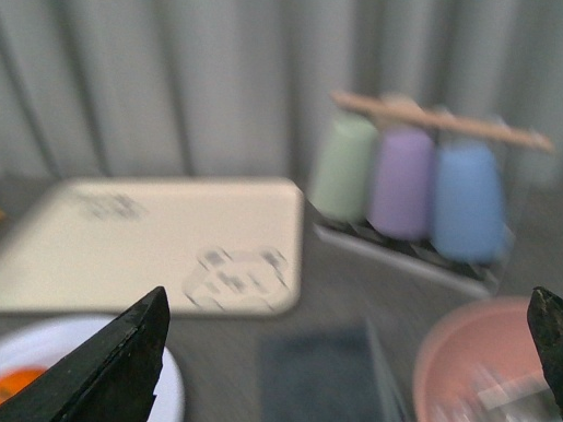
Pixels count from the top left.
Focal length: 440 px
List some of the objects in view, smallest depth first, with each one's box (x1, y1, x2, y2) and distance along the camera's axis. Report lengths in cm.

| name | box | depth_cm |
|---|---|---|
| blue cup | [432, 142, 506, 263] | 45.1 |
| purple cup | [367, 128, 435, 241] | 48.3 |
| wooden rolling pin | [331, 92, 554, 153] | 51.8 |
| green cup | [308, 112, 378, 223] | 52.2 |

